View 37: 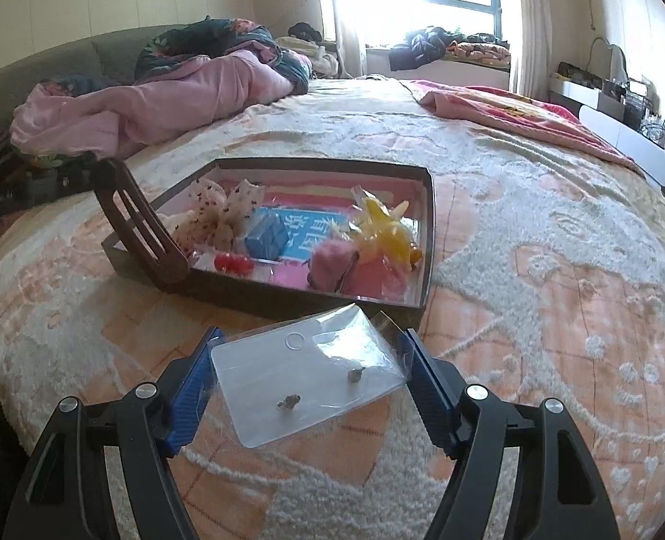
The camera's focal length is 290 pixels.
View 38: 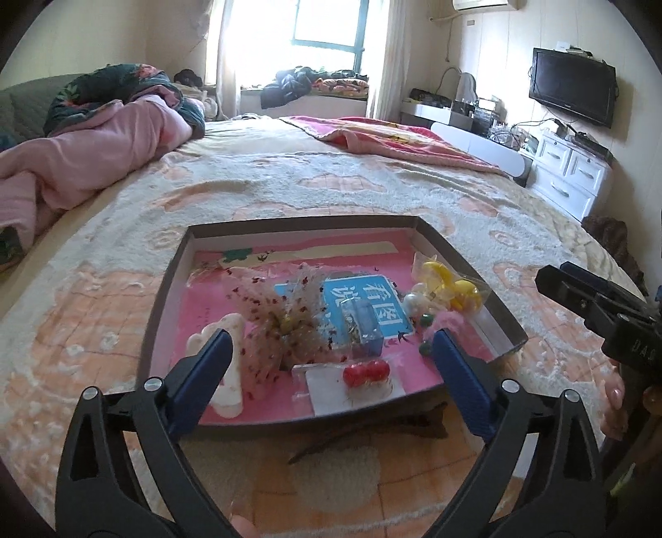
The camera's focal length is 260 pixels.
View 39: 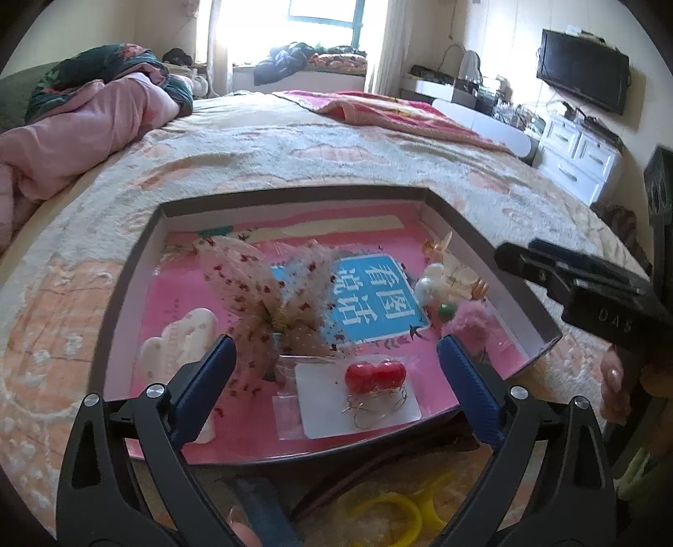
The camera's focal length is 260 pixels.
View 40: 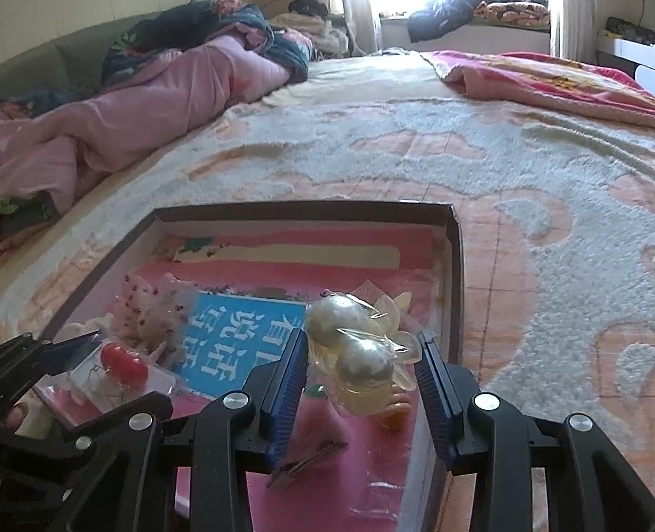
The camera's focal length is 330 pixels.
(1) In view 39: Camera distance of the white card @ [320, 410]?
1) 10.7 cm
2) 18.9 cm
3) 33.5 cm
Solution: 1) 10.7 cm
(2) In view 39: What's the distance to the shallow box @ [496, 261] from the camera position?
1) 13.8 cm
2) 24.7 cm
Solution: 1) 13.8 cm
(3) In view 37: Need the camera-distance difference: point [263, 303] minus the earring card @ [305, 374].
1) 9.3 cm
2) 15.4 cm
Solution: 1) 9.3 cm
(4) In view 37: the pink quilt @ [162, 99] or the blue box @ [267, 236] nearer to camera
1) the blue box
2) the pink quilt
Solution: 1) the blue box
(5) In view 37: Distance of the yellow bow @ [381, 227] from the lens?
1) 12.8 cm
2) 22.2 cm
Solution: 2) 22.2 cm
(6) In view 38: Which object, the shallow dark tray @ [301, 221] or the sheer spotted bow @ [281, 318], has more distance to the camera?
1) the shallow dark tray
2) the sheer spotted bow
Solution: 1) the shallow dark tray
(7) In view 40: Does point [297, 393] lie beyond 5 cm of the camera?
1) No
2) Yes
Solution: 2) Yes
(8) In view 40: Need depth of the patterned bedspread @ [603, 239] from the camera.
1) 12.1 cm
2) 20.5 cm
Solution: 2) 20.5 cm
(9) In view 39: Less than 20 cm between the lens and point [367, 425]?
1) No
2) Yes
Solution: 2) Yes
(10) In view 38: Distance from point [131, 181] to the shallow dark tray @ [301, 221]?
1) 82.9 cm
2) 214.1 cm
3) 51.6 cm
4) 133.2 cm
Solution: 3) 51.6 cm
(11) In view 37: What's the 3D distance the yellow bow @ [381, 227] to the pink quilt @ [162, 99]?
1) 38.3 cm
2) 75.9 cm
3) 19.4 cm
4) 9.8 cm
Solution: 2) 75.9 cm
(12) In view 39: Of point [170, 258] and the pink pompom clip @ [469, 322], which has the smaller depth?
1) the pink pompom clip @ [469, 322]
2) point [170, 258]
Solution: 1) the pink pompom clip @ [469, 322]
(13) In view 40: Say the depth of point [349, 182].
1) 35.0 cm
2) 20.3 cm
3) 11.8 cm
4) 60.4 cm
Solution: 1) 35.0 cm
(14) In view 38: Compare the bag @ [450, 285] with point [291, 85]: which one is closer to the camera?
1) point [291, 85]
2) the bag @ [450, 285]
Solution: 2) the bag @ [450, 285]
